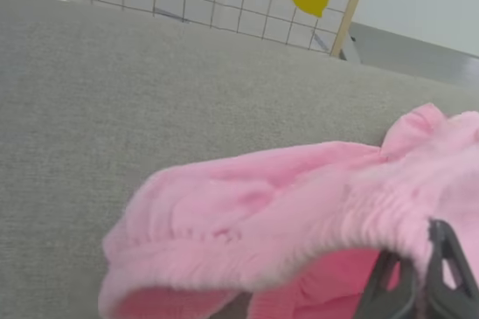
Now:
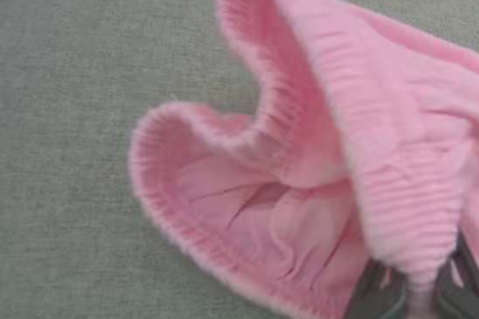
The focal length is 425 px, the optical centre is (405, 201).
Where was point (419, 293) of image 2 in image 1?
moved
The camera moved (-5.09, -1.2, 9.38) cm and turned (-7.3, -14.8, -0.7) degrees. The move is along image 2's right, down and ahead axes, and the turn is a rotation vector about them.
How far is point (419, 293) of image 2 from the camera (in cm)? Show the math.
In image 1: it moved, so can't triangulate
Estimated depth ≈ 8.7 cm
